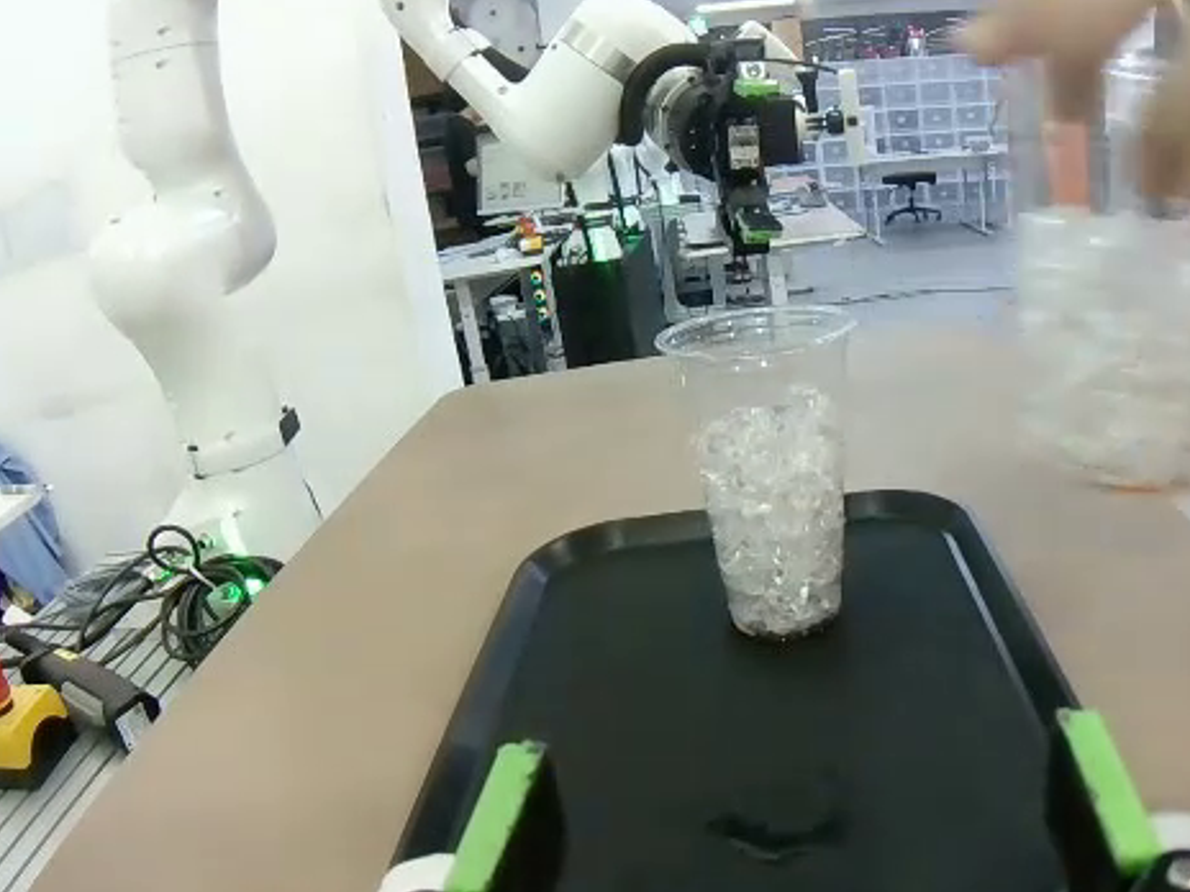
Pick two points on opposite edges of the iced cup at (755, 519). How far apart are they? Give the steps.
Physical size ≈ 15.2 cm
Endpoints: (755, 308), (755, 636)
Apparent size = 636 - 308 = 328 px
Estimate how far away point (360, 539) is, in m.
0.63
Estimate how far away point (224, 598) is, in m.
0.77
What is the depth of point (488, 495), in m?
0.67
